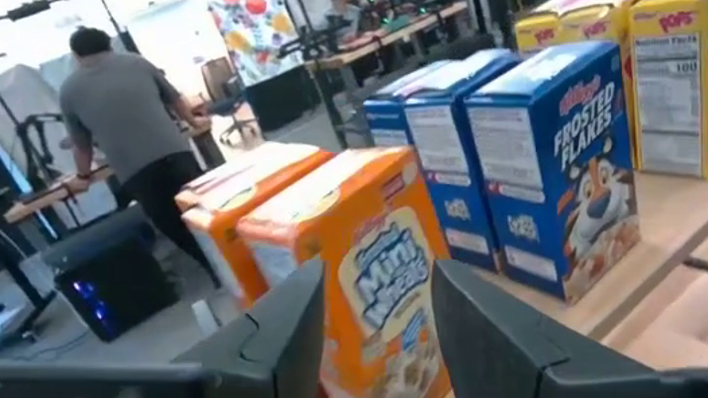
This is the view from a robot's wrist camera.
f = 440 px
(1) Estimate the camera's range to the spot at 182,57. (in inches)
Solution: 177.6 in
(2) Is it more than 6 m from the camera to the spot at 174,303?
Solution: nope
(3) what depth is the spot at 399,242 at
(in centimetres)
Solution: 18.4 cm
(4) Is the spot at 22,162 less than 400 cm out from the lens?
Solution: yep
